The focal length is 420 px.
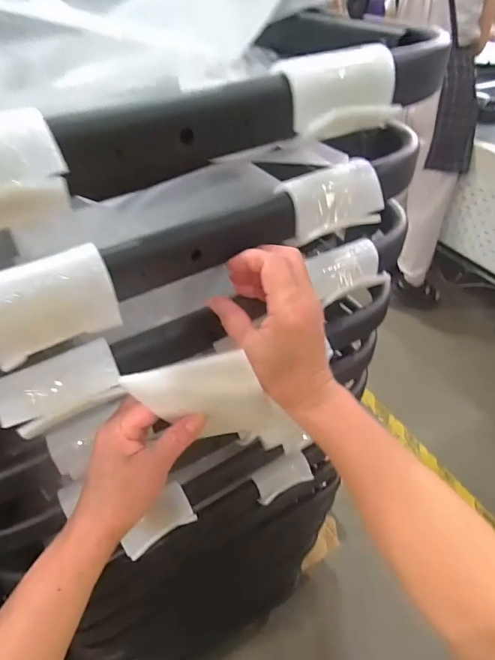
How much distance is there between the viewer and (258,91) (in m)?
0.249

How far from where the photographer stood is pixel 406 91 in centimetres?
33.1

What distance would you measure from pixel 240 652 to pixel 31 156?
129.3cm

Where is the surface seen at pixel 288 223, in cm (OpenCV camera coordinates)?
(3.2, -8.2, 32.8)

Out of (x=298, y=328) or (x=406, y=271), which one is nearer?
(x=298, y=328)

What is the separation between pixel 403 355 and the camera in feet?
7.819

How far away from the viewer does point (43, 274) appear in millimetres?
249

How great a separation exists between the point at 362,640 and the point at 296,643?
0.623 feet

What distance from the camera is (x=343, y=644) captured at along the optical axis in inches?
42.95

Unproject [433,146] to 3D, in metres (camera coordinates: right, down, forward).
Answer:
(0.802, -0.789, 1.823)

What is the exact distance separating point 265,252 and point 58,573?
0.249 metres

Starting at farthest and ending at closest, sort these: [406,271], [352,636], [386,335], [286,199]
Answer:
[386,335]
[406,271]
[352,636]
[286,199]

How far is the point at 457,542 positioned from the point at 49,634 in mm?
264

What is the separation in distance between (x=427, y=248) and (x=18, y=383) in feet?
6.867

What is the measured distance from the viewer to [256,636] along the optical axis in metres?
1.127

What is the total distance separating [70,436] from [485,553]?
1.042 ft

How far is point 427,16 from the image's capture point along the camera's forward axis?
66.48 inches

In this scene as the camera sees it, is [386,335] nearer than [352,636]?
No

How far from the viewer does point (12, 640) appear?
0.830 feet

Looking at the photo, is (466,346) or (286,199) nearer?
(286,199)

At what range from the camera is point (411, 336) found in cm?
232.6

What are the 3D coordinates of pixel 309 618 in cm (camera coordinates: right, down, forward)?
(17.1, 79.6, 117.0)

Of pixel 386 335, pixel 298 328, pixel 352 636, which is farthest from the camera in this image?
pixel 386 335
